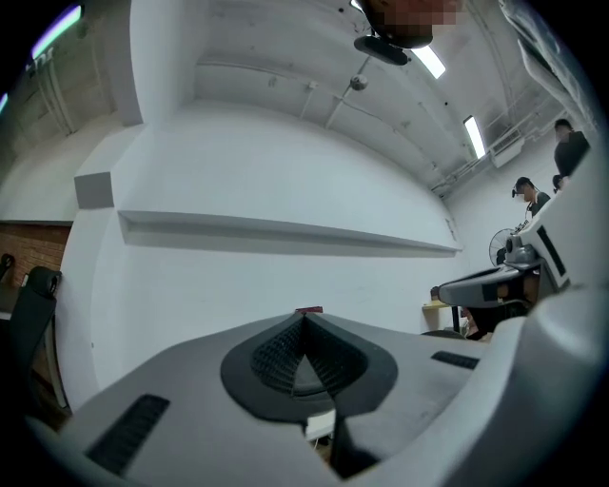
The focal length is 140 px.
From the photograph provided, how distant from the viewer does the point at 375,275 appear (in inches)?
47.81

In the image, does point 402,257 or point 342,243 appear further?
point 402,257

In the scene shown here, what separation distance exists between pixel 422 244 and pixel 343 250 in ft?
4.421

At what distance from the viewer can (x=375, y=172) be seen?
1.703 m

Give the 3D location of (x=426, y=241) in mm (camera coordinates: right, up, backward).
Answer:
(1663, 28, -1606)

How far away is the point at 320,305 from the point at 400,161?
10.118 feet

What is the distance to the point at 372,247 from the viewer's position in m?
1.335

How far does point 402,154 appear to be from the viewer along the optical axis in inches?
86.51

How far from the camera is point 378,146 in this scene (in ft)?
6.837

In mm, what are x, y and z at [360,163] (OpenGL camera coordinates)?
(716, 1026, -1634)

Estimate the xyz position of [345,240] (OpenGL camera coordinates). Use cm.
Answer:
(36.6, 2.6, -123.2)

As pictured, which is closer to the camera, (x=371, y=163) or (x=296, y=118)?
(x=296, y=118)

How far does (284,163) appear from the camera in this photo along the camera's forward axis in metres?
1.096

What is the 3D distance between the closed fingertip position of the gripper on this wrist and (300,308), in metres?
0.827

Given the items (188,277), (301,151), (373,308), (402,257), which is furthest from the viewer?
(402,257)

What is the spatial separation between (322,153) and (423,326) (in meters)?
2.269

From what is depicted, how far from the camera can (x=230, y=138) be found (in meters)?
0.994

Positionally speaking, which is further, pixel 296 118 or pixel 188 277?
pixel 296 118

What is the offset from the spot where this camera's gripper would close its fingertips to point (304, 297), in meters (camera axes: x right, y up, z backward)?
(-0.008, -0.300, -0.795)

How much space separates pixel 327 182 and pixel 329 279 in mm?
819

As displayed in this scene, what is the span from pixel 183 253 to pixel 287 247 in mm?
677

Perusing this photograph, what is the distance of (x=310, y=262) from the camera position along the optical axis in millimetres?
1021

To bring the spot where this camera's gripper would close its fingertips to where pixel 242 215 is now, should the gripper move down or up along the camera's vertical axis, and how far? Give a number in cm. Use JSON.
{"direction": "up", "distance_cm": 21.4}

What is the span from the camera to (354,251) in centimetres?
121.8

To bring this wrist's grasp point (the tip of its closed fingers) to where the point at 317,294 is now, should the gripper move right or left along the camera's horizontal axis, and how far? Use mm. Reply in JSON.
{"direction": "right", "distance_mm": 82}

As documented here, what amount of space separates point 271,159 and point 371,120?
1863mm

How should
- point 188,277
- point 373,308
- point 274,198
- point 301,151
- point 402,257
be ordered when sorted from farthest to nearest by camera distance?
point 402,257
point 301,151
point 373,308
point 274,198
point 188,277
